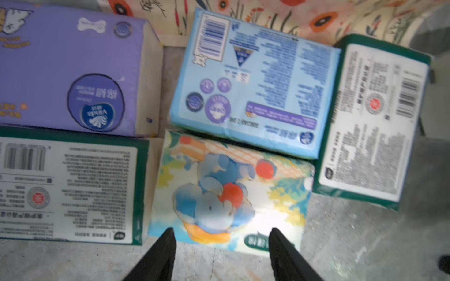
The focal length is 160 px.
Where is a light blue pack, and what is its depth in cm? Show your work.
Location: (253, 92)
Edges: (182, 65), (329, 104)
Apparent size = √((329 - 182)² + (104 - 65)²) = 152 px
Real size ≈ 13.5 cm
Depth = focal length × real size / apparent size = 160 × 13.5 / 152 = 14.2 cm
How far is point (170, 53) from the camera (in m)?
0.19
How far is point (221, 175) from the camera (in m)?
0.14
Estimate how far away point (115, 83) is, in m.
0.13
